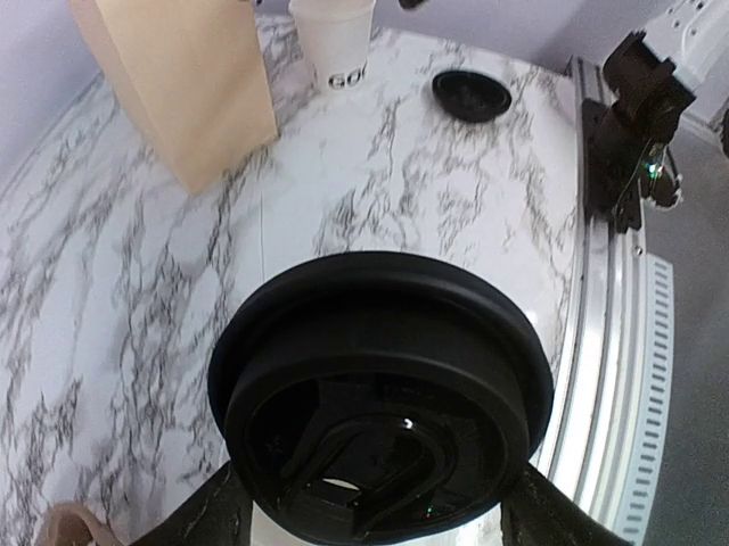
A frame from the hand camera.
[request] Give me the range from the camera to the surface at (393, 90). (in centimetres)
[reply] 40.7
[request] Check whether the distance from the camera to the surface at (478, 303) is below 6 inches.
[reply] yes
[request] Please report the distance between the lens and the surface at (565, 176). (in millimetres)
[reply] 359
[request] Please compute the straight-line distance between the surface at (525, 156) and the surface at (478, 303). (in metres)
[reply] 0.353
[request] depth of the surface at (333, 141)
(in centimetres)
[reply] 37.3
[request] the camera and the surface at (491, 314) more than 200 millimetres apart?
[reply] no
